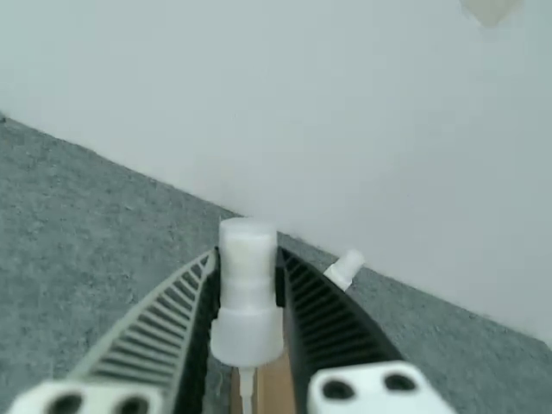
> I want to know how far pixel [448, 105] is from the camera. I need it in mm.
460
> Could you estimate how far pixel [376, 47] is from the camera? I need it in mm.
417
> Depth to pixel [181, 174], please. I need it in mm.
503
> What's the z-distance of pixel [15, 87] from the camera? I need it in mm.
427
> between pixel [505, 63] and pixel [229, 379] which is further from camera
pixel [505, 63]
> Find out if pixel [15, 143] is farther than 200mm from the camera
Yep.
